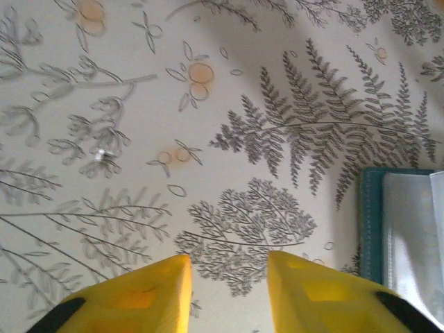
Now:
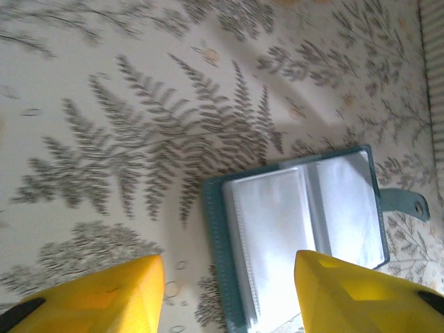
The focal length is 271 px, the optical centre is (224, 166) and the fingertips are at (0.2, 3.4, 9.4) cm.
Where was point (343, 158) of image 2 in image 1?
out of view
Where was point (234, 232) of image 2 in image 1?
[385, 226]
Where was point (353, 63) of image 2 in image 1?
out of view
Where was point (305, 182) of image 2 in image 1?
out of view
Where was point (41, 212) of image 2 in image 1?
[230, 160]
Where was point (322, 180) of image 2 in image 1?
out of view
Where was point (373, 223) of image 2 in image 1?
out of view
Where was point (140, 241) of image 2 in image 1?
[299, 211]
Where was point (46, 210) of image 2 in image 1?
[233, 159]
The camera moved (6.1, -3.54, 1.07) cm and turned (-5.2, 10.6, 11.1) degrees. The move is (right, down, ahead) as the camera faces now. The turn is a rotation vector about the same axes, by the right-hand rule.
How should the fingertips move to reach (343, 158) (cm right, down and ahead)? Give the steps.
Match in image 1: out of view, so can't triangulate
Depth ≈ 20.7 cm
Right of the camera = (x − centre x) × depth ÷ focal length = (343 − 224) × 20.7 ÷ 271 = 9.1 cm
Down from the camera = (y − centre y) × depth ÷ focal length = (158 − 166) × 20.7 ÷ 271 = -0.6 cm
From the fingertips = (right, down, depth) − fingertips = (9.1, -0.6, 20.7) − (0.2, 3.4, 9.4) = (8.9, -4.0, 11.3) cm
Between the fingers? no
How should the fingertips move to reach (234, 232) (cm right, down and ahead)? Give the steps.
Match in image 1: (385, 226)
Lens distortion: small
With the camera's turn undone = (385, 226) rotated by (5.2, -10.6, -11.1) degrees = (327, 172)
Parallax in x = 327 − 234 = 93 px
Pixels from centre = 327 − 224 = 103 px
Depth = (focal length × move right − pixels from centre × move ahead) ÷ parallax = (271 × 6.1 − 103 × 1.07) ÷ 93 = (1653.1 − 110.21) ÷ 93 = 1542.89 ÷ 93 = 16.6 cm
Right of the camera = (x − centre x) × depth ÷ focal length = (234 − 224) × 16.6 ÷ 271 = 0.6 cm
Down from the camera = (y − centre y) × depth ÷ focal length = (232 − 166) × 16.6 ÷ 271 = 4.0 cm
From the fingertips = (right, down, depth) − fingertips = (0.6, 4.0, 16.6) − (0.2, 3.4, 9.4) = (0.4, 0.6, 7.2) cm
Between the fingers? no
